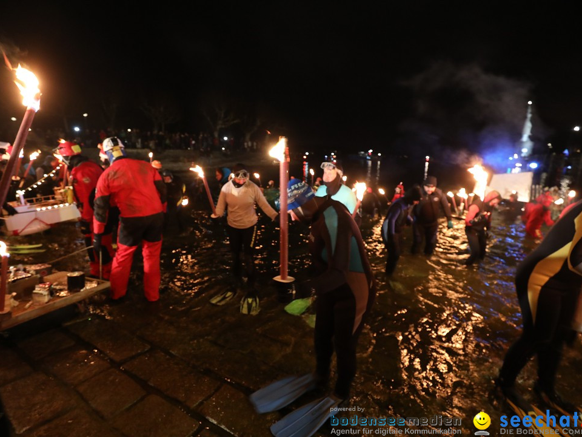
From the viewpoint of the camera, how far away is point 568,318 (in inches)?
118

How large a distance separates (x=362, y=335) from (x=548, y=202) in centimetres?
1197

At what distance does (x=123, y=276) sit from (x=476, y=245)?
7.13 metres

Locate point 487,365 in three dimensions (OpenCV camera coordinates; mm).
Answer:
(2331, 1743, 3705)

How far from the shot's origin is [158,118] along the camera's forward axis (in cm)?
4129

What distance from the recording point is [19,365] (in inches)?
130

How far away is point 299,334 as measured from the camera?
13.7ft

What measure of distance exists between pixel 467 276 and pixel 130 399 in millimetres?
6449

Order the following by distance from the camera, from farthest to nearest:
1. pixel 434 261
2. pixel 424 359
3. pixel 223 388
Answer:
pixel 434 261
pixel 424 359
pixel 223 388

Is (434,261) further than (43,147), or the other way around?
(43,147)

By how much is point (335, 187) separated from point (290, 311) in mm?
2125

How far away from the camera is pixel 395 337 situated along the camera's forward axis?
13.9ft

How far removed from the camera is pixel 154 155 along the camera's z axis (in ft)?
107

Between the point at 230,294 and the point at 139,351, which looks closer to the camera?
the point at 139,351

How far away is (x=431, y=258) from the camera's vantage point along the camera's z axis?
7.82 metres

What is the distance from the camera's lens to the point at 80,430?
2.56 meters

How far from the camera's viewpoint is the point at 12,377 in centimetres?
310

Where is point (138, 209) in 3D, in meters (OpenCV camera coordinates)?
(-2.24, -0.13, 4.51)

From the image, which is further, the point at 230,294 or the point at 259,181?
the point at 259,181

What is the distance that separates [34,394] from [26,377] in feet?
1.10

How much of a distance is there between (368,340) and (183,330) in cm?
248

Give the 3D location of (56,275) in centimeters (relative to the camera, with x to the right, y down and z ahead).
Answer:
(-358, 87, 467)

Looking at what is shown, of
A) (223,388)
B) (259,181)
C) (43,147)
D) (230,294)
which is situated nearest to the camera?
(223,388)
